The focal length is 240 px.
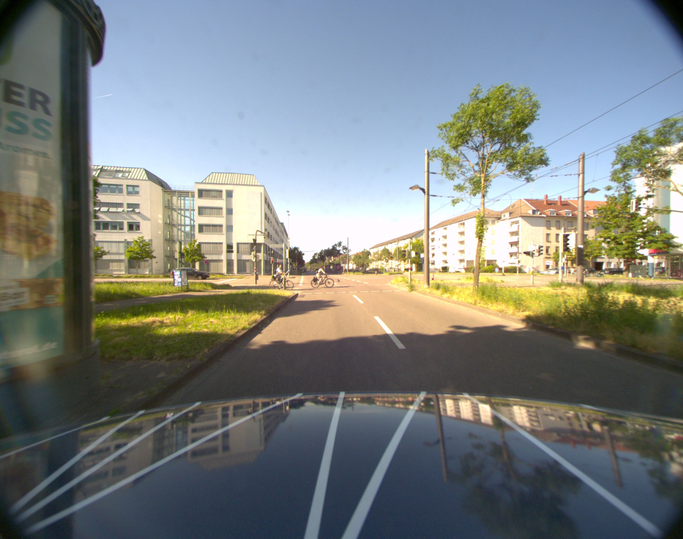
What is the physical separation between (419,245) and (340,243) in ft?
76.7

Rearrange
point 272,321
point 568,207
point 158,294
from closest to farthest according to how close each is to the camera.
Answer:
1. point 272,321
2. point 158,294
3. point 568,207

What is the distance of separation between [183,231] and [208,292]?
46812 mm

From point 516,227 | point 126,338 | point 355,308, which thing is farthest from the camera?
point 516,227

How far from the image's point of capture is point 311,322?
749 centimetres

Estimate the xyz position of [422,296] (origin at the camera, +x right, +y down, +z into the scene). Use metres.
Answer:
(4.20, 1.27, 12.72)

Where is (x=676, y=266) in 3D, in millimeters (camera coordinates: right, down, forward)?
(43135, -667, 31041)

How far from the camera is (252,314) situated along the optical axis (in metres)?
7.51

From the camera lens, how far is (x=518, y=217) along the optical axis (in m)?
58.7

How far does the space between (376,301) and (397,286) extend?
783 cm

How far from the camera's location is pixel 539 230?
58.8 meters

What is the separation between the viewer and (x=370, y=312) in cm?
874

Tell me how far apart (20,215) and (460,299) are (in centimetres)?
1059

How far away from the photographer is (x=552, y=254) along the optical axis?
59570 millimetres

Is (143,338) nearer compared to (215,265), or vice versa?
(143,338)

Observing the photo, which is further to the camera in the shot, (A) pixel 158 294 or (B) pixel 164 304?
(A) pixel 158 294

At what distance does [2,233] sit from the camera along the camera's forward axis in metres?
2.03

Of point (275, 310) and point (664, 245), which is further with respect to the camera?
point (664, 245)

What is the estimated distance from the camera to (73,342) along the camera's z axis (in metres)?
2.49

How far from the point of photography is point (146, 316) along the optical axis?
679 cm

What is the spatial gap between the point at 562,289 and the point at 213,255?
52440 mm

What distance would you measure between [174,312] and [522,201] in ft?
260

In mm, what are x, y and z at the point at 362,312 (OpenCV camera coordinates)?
(721, 1486, 8940)
